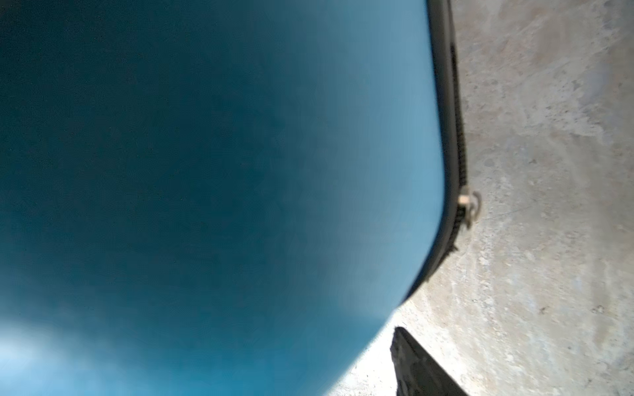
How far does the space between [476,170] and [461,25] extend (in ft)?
0.33

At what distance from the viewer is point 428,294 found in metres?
0.17

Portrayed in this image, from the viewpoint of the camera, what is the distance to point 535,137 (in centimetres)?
14.2

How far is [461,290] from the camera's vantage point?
0.16 meters

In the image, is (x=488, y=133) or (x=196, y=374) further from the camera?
(x=488, y=133)

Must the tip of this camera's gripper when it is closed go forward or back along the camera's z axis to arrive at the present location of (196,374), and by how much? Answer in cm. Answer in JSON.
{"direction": "back", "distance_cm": 2.9}

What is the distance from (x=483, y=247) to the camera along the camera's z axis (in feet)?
0.51

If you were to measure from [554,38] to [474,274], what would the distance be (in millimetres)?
147

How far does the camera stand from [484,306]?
6.07 inches

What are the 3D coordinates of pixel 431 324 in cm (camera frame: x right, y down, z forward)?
(9.7, 8.1, 17.2)

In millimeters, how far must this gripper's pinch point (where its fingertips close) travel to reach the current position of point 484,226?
146

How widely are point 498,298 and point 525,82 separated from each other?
0.440 feet

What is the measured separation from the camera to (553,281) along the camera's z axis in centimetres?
13.6

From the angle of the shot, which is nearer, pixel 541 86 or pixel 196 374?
pixel 196 374

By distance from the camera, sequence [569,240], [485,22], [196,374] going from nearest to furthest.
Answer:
1. [196,374]
2. [569,240]
3. [485,22]

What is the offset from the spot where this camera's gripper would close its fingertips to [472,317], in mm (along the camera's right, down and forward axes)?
(120, 19, 63)

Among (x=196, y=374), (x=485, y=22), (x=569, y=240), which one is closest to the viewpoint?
(x=196, y=374)

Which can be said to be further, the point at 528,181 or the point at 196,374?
the point at 528,181

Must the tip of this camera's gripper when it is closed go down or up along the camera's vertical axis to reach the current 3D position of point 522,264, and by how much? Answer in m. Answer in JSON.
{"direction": "up", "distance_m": 0.020}

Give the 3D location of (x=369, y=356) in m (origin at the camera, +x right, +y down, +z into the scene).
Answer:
(0.057, 0.120, 0.197)

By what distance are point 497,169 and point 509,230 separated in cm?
3.9

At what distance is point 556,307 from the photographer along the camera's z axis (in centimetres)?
13.5

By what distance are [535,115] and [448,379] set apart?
0.17m

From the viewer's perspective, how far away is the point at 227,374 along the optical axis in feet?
0.22

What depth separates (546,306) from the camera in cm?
13.8

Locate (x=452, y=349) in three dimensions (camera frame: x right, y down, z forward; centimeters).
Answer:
(10.9, 9.4, 16.4)
